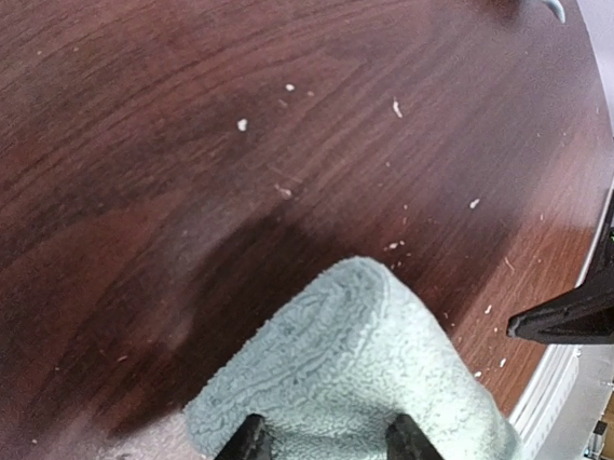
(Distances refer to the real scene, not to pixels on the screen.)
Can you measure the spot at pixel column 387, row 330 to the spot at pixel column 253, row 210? 0.054 m
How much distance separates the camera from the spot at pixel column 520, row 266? 0.206 m
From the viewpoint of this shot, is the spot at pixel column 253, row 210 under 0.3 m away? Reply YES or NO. YES
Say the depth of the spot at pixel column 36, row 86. 0.074 m
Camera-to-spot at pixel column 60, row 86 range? 0.078 m
